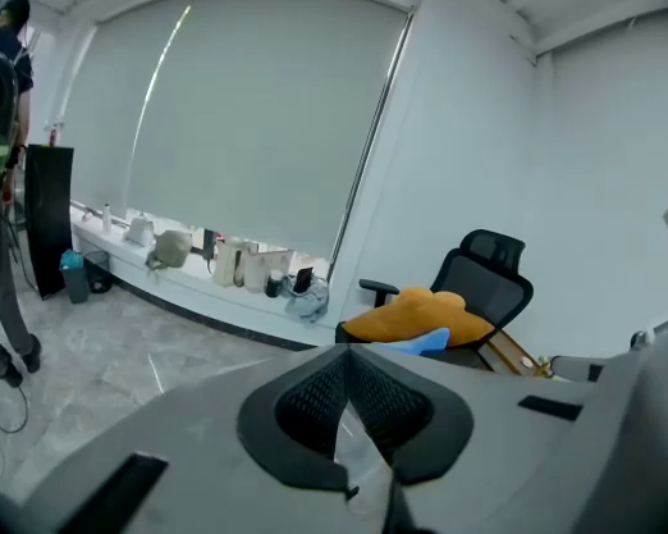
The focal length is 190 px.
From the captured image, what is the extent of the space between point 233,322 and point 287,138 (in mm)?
1165

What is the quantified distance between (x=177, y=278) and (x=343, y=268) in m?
1.043

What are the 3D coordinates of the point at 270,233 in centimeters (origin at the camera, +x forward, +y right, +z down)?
(117.8, -40.0, -20.6)

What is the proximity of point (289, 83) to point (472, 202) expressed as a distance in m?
1.241

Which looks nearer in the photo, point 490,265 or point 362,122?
point 490,265

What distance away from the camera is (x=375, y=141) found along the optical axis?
0.840 m

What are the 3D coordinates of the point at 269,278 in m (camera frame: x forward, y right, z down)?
(1.091, -0.371, 0.069)

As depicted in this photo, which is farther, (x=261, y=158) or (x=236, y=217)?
(x=236, y=217)

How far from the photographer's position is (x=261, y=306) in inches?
43.78

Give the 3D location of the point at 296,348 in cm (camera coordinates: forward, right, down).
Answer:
(124.3, -25.1, 54.7)

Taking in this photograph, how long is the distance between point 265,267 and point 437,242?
97.9cm

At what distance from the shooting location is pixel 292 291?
1.171 m

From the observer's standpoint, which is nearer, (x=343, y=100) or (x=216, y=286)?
(x=343, y=100)

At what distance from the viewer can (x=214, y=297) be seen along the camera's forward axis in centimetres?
110.2

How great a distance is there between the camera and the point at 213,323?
3.856ft

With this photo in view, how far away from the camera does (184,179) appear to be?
99.9cm

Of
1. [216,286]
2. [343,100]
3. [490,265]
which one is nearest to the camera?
[490,265]

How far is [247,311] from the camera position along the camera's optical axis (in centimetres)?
114.0

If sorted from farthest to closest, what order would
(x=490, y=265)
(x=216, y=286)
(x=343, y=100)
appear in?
(x=216, y=286)
(x=343, y=100)
(x=490, y=265)

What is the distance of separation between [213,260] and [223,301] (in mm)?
281

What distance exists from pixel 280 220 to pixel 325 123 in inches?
24.81

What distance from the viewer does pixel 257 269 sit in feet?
3.495

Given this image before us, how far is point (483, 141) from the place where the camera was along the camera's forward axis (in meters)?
0.778
